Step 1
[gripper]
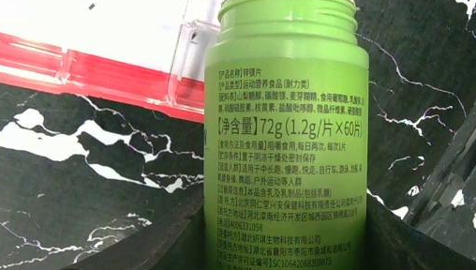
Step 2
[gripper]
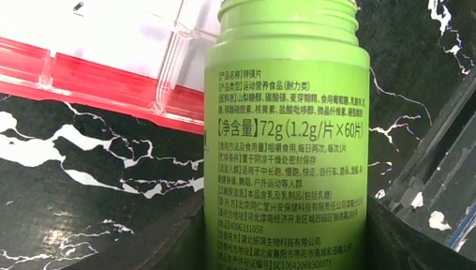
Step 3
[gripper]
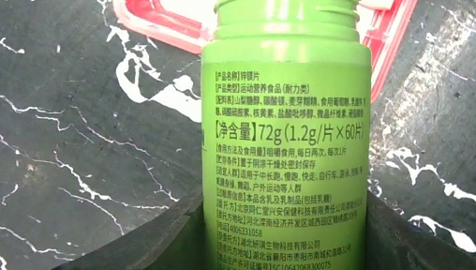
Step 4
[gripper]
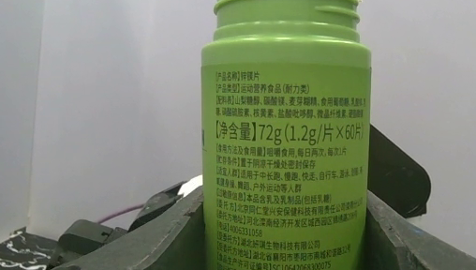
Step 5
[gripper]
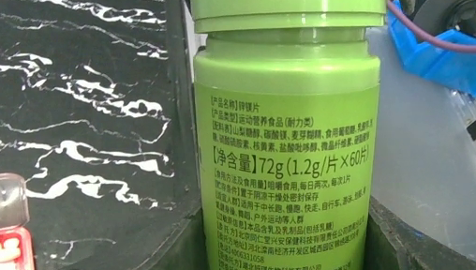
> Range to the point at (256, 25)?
82 mm
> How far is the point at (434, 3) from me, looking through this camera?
683 mm
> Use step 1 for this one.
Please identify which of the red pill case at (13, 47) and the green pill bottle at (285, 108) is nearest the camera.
the green pill bottle
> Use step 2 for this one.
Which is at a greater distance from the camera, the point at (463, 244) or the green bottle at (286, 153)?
the point at (463, 244)
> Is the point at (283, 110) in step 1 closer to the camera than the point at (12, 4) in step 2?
yes
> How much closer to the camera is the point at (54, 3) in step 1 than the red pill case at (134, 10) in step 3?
30 mm
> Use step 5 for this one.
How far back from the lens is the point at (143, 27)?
564 mm
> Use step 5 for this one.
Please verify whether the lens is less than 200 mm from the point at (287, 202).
yes
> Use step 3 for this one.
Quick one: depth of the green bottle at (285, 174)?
98 mm
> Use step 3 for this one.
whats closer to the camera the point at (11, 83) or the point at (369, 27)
the point at (369, 27)
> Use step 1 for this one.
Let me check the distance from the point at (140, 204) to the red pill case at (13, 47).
75 mm
